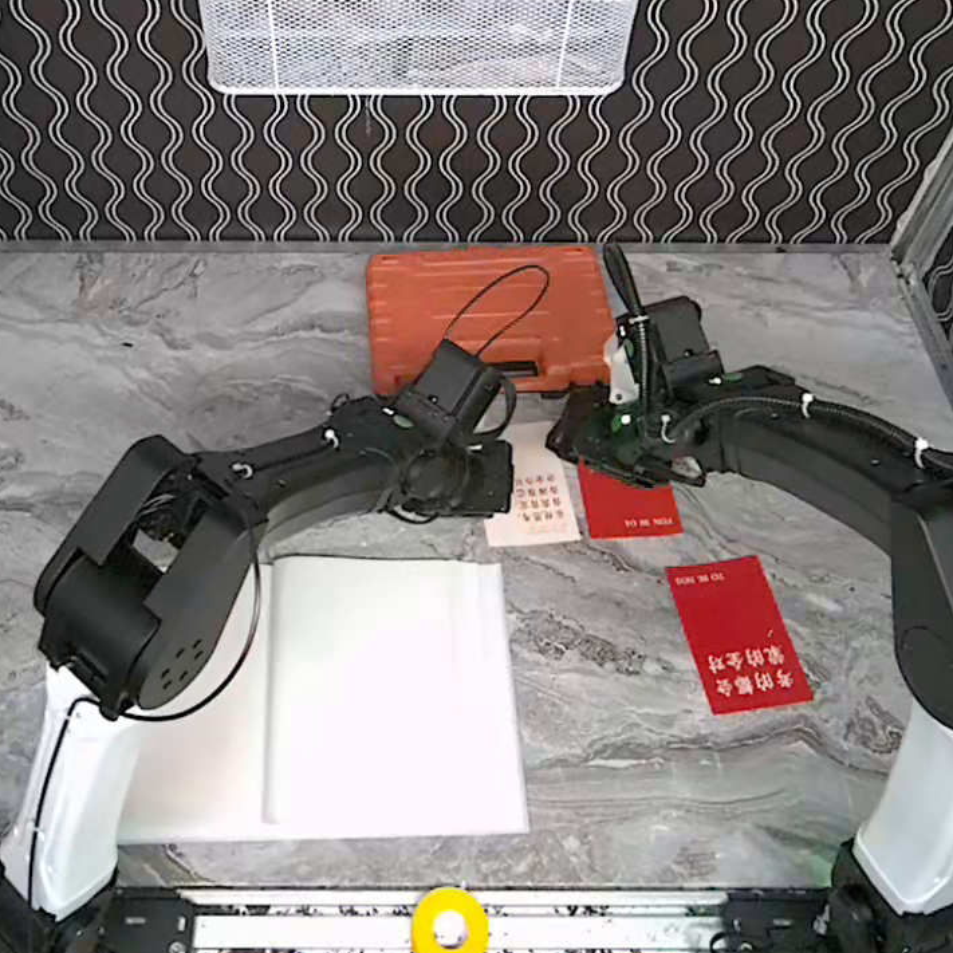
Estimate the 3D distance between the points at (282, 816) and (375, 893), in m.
0.094
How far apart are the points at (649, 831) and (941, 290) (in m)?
0.795
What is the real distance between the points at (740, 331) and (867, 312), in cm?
16.0
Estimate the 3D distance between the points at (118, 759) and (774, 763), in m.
0.566
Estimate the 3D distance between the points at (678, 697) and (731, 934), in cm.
18.8
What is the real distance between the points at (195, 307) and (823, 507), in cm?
76.8
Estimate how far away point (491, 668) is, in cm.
90.0
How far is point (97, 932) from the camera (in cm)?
67.1
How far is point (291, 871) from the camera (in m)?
0.800
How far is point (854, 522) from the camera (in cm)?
59.5
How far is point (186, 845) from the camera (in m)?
0.815
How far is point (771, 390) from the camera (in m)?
0.709
